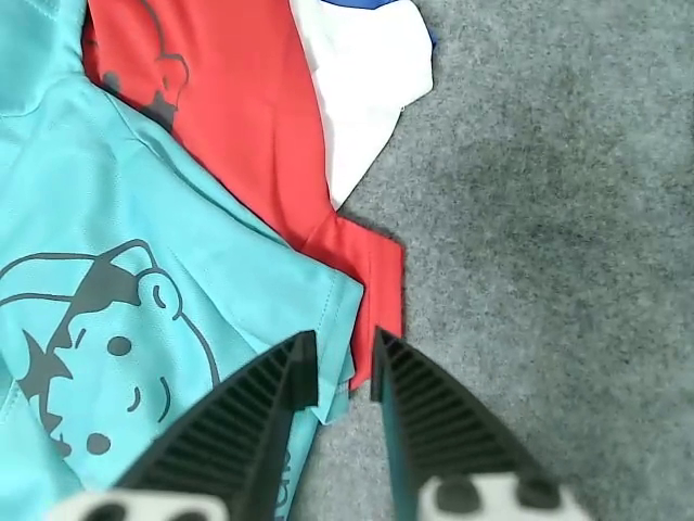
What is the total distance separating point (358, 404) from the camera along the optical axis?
261 mm

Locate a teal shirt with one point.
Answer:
[131,272]

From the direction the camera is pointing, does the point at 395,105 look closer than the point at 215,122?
No

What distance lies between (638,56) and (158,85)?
0.794ft

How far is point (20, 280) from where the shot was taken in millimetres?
229

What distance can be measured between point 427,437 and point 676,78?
0.838 feet

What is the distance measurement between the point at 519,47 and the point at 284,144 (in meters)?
0.136

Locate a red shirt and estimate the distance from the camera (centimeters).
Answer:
(240, 121), 22.3 centimeters

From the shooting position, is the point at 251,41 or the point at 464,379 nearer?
the point at 251,41

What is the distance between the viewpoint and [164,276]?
23.4 centimetres

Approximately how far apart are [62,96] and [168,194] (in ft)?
0.244

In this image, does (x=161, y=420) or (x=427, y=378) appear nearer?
(x=427, y=378)

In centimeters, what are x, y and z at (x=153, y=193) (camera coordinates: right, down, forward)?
(-8.8, -3.1, 22.4)

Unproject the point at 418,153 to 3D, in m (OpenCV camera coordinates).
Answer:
(0.039, -0.057, 0.260)

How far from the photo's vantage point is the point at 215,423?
9.4cm

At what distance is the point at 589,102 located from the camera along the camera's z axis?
10.00 inches

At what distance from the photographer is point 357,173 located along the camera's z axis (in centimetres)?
25.3

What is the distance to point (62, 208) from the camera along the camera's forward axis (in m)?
0.233

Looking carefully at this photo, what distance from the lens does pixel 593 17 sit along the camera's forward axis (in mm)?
255
